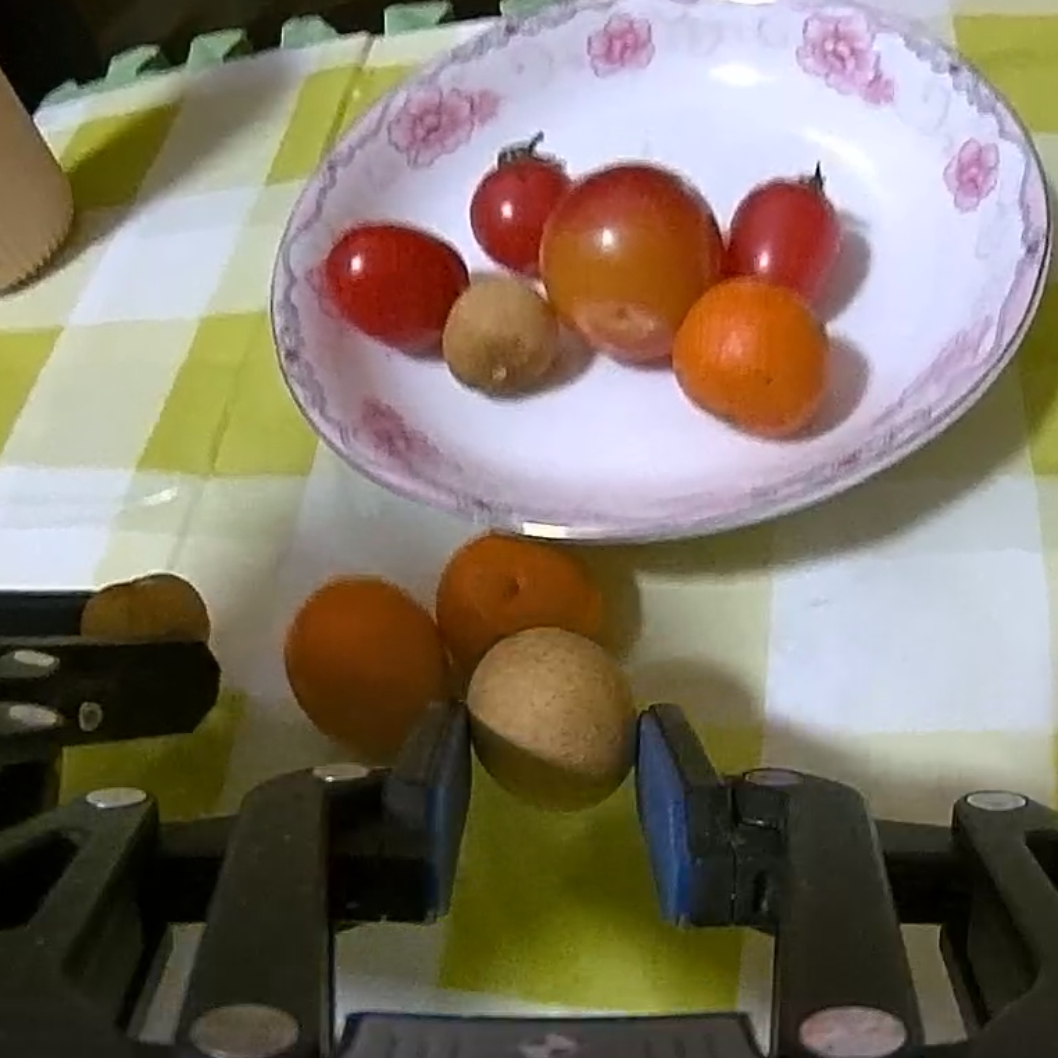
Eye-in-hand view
Someone named the side of the tan fruit at x=549, y=697 that the orange fruit at x=749, y=353 is on and got it wrong. Which side did they name, right or left?
A: left
B: right

A

Scanning the photo from left to right, which object comes up first: the tan fruit at x=549, y=697 or the orange fruit at x=749, y=353?
A: the tan fruit
B: the orange fruit

A

